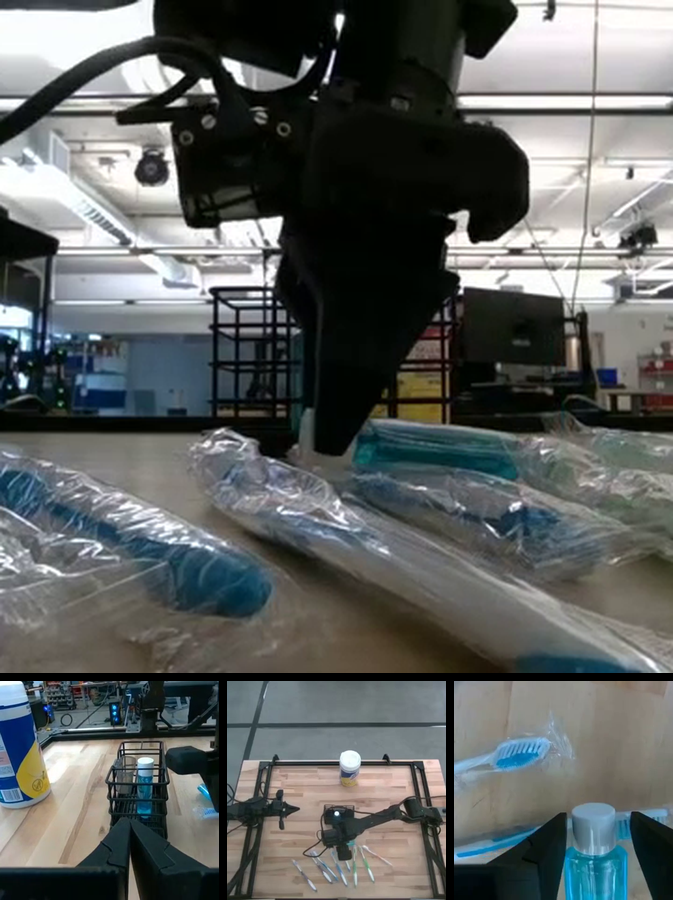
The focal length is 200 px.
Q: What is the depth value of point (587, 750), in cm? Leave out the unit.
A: 11.6
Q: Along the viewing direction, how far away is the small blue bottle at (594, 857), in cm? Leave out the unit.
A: 9.7
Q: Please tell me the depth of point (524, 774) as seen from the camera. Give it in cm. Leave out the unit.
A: 12.2
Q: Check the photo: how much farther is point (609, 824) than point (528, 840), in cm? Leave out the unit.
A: 2.1
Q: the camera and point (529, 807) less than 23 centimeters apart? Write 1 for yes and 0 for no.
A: 1
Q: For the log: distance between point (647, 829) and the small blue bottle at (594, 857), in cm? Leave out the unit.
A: 3.1
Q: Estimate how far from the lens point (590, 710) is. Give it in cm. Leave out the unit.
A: 11.2
